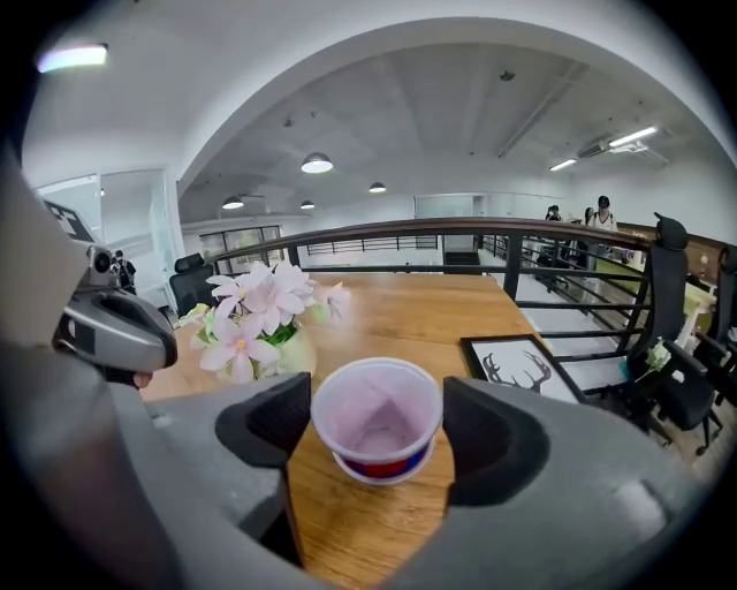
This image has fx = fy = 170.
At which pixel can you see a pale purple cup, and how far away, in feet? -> (378,429), 0.3 feet
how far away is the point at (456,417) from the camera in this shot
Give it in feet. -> In this image, the depth of the point at (456,417) is roughly 0.2 feet.
